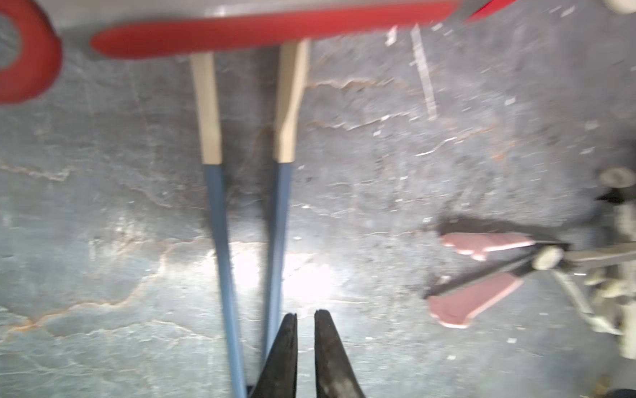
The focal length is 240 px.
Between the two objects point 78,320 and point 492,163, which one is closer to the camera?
point 78,320

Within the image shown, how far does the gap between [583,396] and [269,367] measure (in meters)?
0.647

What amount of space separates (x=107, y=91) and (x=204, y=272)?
0.291 ft

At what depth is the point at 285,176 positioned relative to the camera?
12.9cm

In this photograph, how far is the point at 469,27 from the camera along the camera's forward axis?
15.7 centimetres

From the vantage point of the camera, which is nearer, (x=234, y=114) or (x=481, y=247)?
(x=234, y=114)

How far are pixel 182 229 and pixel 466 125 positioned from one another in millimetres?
194

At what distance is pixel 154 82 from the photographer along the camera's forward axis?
0.321 feet

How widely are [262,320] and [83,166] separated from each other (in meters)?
0.117

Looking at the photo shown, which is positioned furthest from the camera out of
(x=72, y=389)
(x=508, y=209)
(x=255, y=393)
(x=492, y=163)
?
(x=508, y=209)

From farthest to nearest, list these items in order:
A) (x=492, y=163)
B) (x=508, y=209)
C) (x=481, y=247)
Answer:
(x=508, y=209)
(x=492, y=163)
(x=481, y=247)

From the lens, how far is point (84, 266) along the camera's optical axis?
10.5 centimetres

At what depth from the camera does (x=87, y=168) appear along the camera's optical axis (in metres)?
0.096

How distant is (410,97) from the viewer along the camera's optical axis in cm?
15.2

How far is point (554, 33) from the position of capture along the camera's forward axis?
0.189 m

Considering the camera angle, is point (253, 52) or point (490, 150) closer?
point (253, 52)

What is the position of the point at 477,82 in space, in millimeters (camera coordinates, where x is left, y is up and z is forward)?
(-110, 76, 171)

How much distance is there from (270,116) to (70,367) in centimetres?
15.1

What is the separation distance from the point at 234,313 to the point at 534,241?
25.7cm

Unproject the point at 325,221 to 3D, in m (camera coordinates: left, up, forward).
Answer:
(-0.004, -0.013, 0.151)

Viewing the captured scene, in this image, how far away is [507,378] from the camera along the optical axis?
30.8 cm

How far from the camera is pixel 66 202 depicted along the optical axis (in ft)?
0.318

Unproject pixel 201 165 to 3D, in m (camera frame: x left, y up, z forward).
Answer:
(0.056, 0.015, 0.114)
